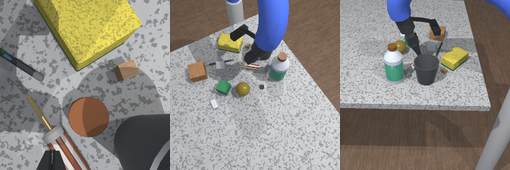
camera distance the block at (x=126, y=70) minus the screwdriver at (x=67, y=151) ... 2.3 centimetres
the screwdriver at (x=67, y=151) ↔ the cylinder at (x=88, y=117) distance ... 4.1 centimetres
depth of the cylinder at (x=88, y=117) ... 13.1 centimetres
